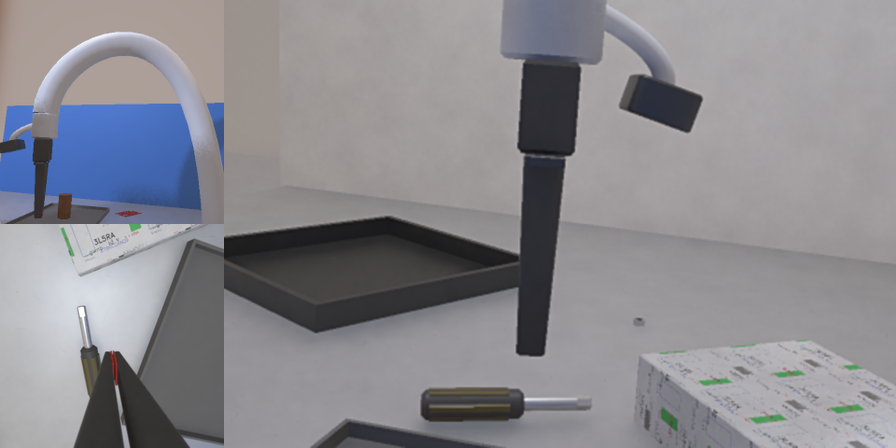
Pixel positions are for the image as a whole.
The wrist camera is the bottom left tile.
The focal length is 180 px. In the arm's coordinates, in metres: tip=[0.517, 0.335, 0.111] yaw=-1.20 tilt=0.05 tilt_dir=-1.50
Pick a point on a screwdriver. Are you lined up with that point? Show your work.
Screwdriver: pixel (88, 351)
Going straight down, the gripper lands at: (107, 341)
Error right in the picture ≈ -0.022 m
Error up in the picture ≈ -0.004 m
Picture right, in the arm's axes = (cos(yaw), sin(yaw)) = (cos(-1.20), sin(-1.20)) = (0.362, -0.932)
Picture up, in the arm's axes = (-sin(yaw), cos(yaw)) = (0.932, 0.362)
Move = error right × picture right + error up × picture up = -0.022 × (0.362, -0.932) + (-0.004) × (0.932, 0.362) = (-0.012, 0.019) m
New position = tip + move = (0.517, 0.335) + (-0.012, 0.019) = (0.505, 0.354) m
Distance to move = √((-0.012)² + 0.019²) = 0.022 m
Lined up (within 0.02 m)? 0.022 ≥ 0.02, so no
